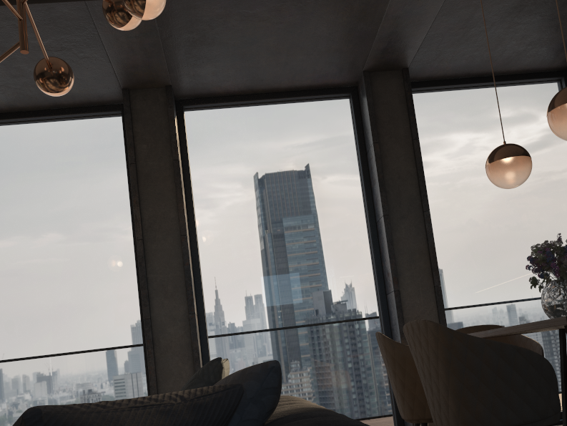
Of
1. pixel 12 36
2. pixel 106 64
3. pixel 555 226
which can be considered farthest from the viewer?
pixel 555 226

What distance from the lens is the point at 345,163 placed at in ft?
17.7

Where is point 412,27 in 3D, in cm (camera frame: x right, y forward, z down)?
(93, 470, -132)

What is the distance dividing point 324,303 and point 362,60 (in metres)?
1.93

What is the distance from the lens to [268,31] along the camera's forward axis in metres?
4.53

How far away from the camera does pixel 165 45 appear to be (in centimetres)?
456

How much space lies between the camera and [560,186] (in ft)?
17.9

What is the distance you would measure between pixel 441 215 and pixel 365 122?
1.01 m

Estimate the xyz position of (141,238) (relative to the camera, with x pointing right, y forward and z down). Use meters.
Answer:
(-1.07, 4.81, 0.19)

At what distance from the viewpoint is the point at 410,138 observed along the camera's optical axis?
5.19m

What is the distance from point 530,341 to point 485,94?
2.62 metres

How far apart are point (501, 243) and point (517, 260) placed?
0.20 meters

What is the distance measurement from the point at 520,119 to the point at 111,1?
12.5ft

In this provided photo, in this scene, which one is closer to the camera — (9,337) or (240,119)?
(9,337)

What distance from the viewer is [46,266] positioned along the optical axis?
5007mm

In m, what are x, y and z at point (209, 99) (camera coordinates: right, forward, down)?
(-0.61, 5.40, -0.93)

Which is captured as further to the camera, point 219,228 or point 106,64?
point 219,228

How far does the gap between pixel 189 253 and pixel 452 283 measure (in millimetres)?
2171

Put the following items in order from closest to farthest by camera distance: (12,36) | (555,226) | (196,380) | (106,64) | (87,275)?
(196,380) → (12,36) → (106,64) → (87,275) → (555,226)

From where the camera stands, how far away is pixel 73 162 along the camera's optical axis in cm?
524

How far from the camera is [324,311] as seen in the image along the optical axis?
506 centimetres

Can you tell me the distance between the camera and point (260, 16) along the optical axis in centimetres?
434

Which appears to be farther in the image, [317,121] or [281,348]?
[317,121]
